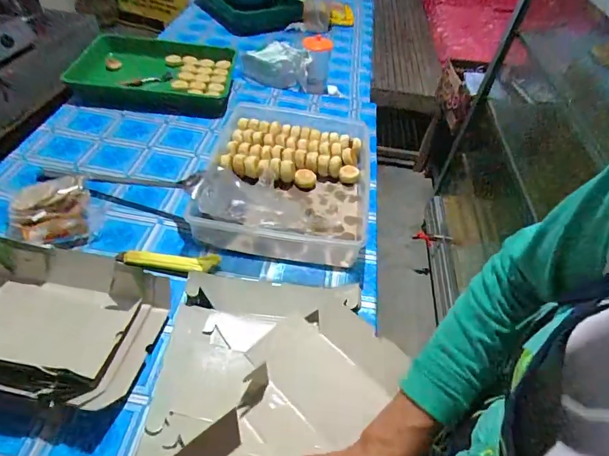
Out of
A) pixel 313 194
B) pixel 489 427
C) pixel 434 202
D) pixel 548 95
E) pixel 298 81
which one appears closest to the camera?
pixel 489 427

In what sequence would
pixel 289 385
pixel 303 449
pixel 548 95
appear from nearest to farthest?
pixel 303 449, pixel 289 385, pixel 548 95

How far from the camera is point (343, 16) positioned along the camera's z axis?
4.773ft

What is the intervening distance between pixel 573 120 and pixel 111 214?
154.3cm

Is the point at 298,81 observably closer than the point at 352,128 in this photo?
No

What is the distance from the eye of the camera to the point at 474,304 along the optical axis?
1.250ft

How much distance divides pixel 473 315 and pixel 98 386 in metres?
0.404

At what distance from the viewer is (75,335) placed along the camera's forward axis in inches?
19.96

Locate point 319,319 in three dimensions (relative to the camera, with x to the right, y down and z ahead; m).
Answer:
(0.020, 0.124, 0.537)

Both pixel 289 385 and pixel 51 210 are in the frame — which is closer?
pixel 289 385

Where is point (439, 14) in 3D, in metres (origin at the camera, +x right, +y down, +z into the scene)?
(0.707, -1.122, 2.086)

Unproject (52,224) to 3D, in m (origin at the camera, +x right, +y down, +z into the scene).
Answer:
(-0.371, -0.006, 0.585)

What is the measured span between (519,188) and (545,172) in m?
0.108

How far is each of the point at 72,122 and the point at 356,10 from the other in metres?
1.232

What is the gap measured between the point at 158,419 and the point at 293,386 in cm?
15.6

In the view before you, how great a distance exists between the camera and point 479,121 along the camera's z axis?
1.410 meters

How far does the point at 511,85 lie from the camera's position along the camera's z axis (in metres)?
1.318

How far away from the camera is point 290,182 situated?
742 mm

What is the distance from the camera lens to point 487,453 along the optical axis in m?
0.304

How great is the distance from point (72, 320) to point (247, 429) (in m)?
0.270

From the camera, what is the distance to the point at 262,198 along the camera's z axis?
2.037 feet

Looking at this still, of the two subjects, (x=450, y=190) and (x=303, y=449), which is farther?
(x=450, y=190)

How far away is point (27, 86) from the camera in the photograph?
1647 mm
